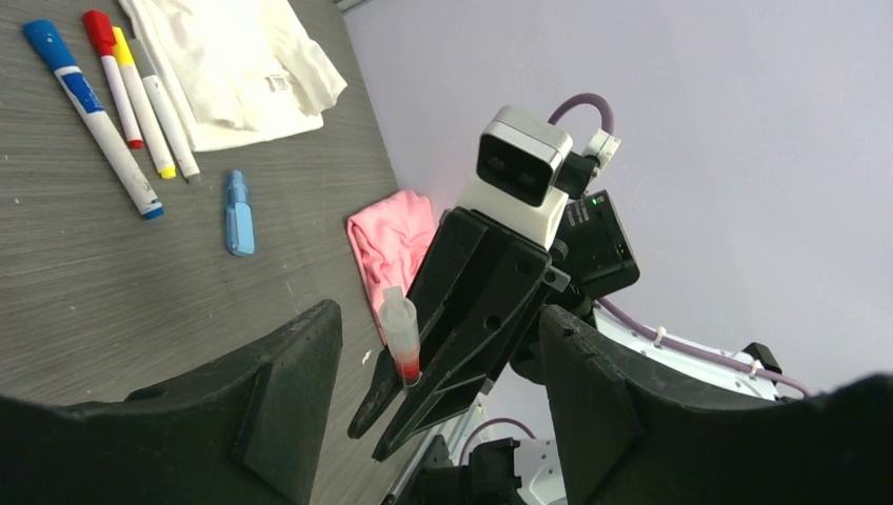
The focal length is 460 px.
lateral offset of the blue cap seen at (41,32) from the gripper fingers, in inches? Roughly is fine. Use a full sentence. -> The sideways correction needed to align the end effector with the blue cap seen at (41,32) is 10 inches left.
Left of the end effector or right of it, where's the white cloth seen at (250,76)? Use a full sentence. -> Relative to the gripper, the white cloth seen at (250,76) is on the left.
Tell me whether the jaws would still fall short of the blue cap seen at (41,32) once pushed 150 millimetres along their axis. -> yes
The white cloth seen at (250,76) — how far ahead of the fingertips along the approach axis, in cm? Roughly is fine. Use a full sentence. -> The approach depth from the fingertips to the white cloth seen at (250,76) is about 37 centimetres.
